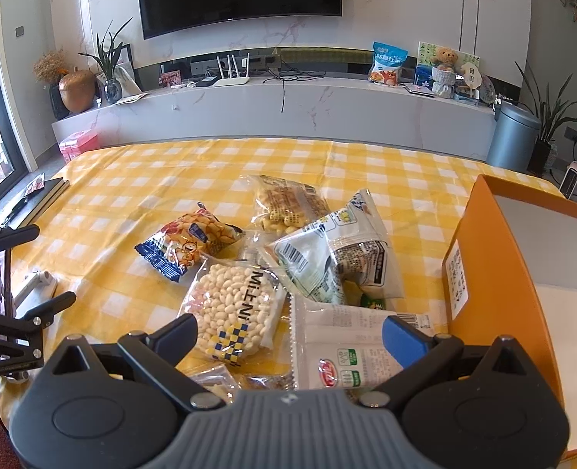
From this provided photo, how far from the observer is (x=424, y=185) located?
380 mm

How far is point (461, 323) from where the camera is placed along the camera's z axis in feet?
0.606

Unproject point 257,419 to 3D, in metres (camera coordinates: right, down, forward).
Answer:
(-0.006, 0.036, 0.047)

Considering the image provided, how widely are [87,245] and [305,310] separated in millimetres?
311

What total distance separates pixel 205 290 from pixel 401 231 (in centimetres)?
21.9

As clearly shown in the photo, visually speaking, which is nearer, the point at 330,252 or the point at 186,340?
the point at 186,340

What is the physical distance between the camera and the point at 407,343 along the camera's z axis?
10.1 centimetres

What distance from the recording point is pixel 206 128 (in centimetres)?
151.8

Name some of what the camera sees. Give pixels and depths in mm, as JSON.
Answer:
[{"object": "bench", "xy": [122, 197], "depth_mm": 394}, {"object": "snacks", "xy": [281, 263], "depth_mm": 241}, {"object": "box", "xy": [487, 281], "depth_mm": 155}]

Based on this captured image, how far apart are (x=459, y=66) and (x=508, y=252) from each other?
162.5 centimetres

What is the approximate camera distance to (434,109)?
1234 mm

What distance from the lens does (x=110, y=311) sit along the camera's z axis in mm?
236

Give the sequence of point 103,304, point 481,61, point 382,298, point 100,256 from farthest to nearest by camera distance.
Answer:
1. point 481,61
2. point 100,256
3. point 103,304
4. point 382,298

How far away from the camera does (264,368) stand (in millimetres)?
196

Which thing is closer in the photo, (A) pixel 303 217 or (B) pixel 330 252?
(B) pixel 330 252

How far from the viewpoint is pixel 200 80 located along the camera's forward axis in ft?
4.959

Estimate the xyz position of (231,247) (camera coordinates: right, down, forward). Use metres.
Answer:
(-0.059, 0.013, 0.291)

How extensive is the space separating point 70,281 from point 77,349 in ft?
0.912
